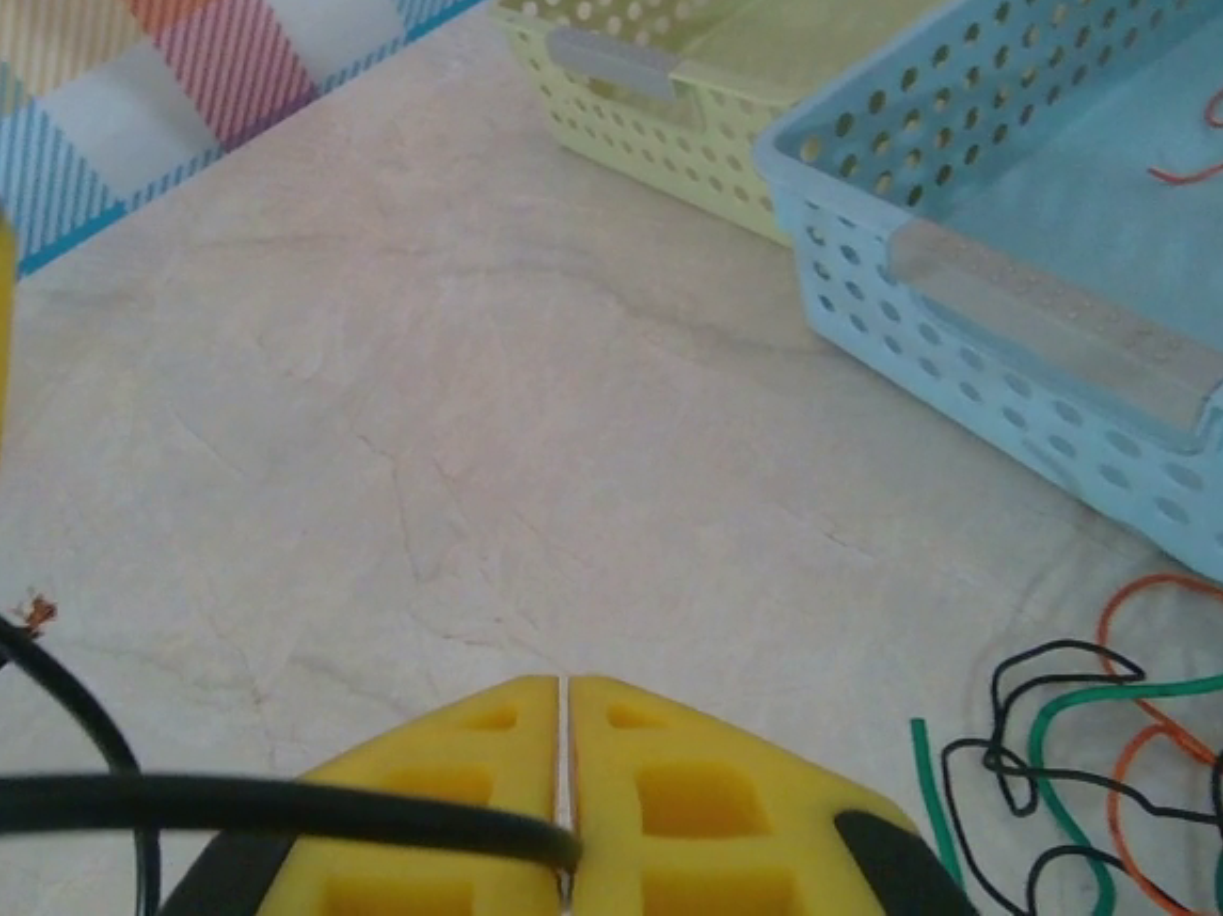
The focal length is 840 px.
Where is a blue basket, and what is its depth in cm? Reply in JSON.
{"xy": [995, 253], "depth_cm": 19.8}
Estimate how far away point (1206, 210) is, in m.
0.288
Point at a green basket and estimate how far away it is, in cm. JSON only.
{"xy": [711, 7], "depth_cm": 47.6}
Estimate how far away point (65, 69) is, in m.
0.570
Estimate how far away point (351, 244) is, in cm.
45.9
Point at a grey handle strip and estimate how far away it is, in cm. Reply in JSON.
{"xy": [1089, 338], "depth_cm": 17.6}
